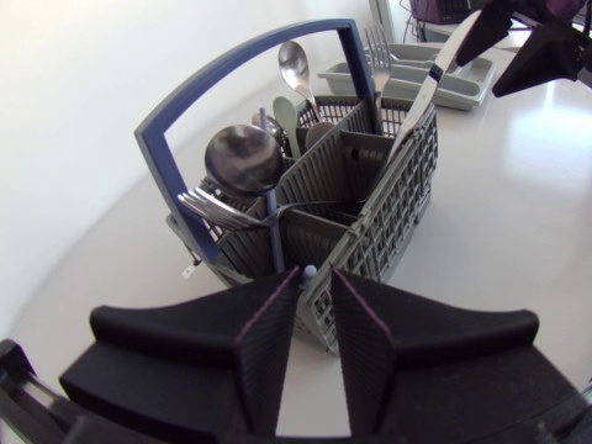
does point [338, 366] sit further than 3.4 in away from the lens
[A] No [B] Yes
[B]
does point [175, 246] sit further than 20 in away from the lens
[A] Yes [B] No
[B]
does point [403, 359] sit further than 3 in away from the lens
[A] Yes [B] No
[B]
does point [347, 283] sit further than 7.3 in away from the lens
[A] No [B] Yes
[A]
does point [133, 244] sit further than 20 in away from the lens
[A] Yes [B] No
[B]
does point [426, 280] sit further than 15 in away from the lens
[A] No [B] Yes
[A]
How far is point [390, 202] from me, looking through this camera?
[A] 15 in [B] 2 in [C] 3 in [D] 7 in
[D]
